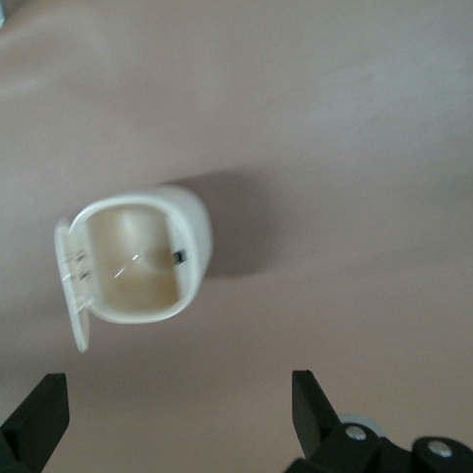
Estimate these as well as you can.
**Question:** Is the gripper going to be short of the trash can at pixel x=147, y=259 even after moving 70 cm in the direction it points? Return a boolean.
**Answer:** False

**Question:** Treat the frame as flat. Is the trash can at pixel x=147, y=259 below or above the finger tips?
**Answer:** In the frame, the trash can at pixel x=147, y=259 is above the finger tips.

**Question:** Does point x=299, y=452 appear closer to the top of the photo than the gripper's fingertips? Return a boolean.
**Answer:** False.

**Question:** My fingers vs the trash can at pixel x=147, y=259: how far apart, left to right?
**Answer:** 7.1 cm left, approximately.

